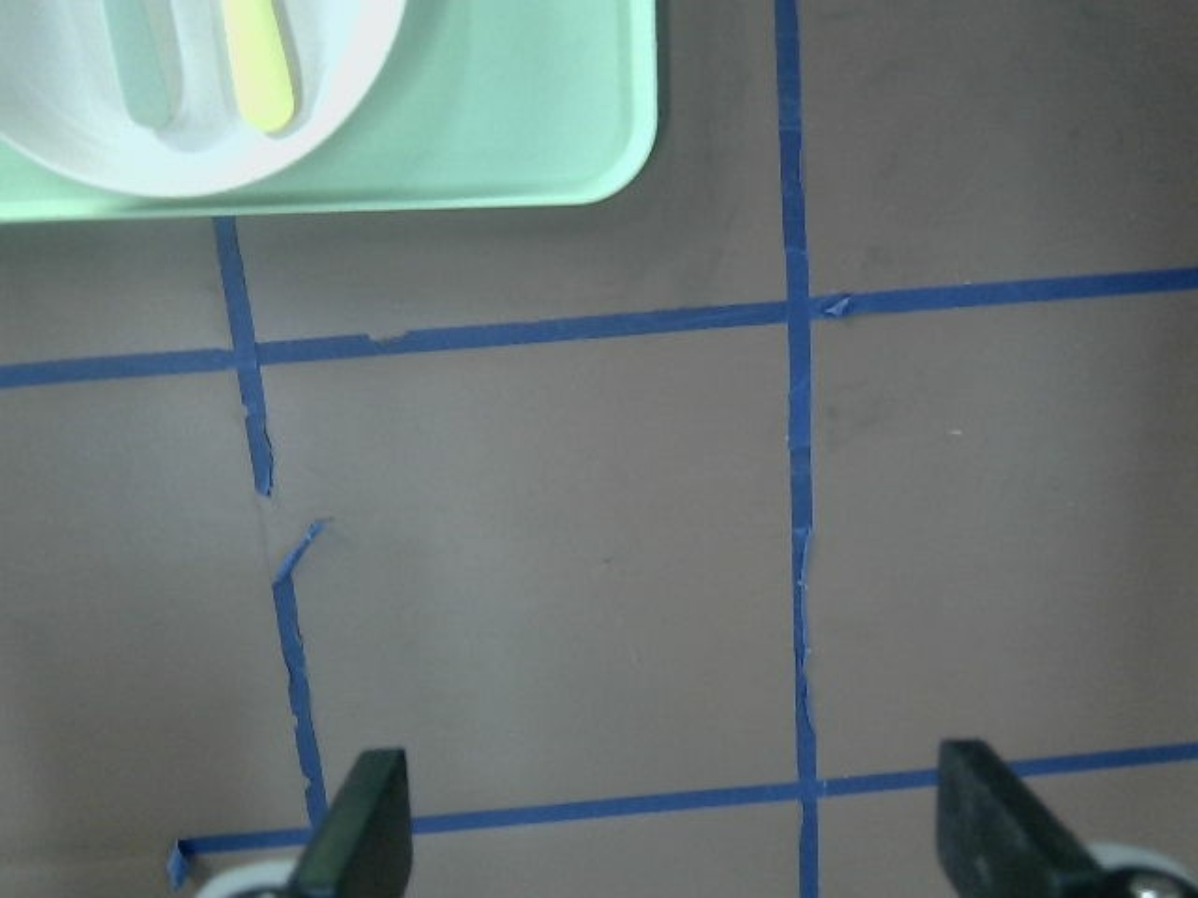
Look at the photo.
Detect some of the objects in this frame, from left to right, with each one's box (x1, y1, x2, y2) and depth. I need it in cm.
- light green tray: [0, 0, 657, 221], 35.6 cm
- white plate: [0, 0, 406, 196], 34.3 cm
- pale green plastic utensil: [105, 0, 174, 129], 34.2 cm
- yellow plastic utensil: [223, 0, 296, 133], 34.6 cm

